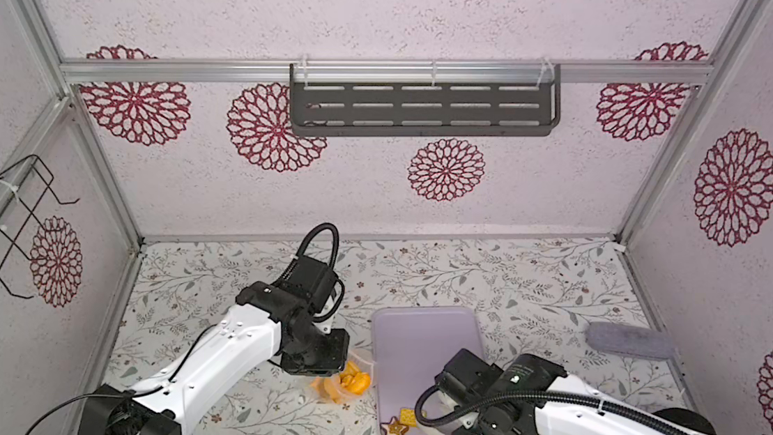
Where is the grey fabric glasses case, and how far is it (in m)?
(622, 339), 1.020 m
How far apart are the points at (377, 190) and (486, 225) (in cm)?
29.4
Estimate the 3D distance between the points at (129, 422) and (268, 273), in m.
0.693
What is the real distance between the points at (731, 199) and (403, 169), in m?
0.621
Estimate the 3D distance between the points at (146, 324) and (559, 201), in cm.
96.9
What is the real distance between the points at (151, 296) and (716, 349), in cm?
115.0
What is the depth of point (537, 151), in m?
1.108
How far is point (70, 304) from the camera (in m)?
1.015
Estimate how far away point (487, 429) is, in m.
0.667
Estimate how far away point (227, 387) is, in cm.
55.7
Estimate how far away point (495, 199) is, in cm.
121.2
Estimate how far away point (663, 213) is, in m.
1.159
